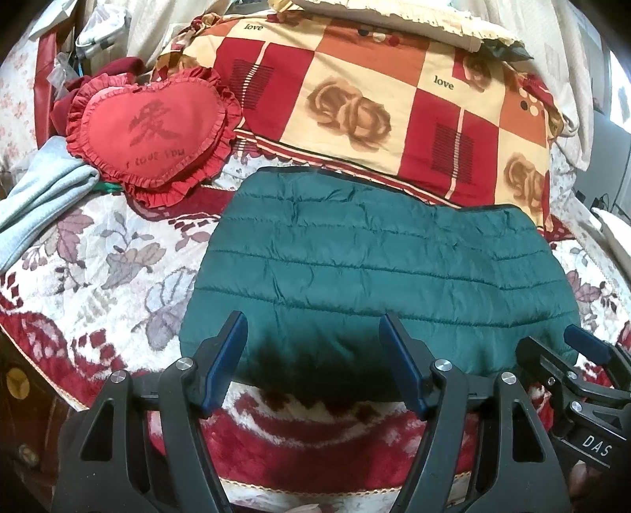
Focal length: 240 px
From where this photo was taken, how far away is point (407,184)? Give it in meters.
I'd estimate 0.503 meters.
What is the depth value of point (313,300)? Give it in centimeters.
I'd estimate 17.9 centimeters.
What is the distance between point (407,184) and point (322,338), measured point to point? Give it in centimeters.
Somewhere around 45.6 centimeters.
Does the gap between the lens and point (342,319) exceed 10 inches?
no
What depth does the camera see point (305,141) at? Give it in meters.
I'd estimate 0.497 meters.
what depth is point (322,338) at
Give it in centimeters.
16.4 centimeters from the camera.
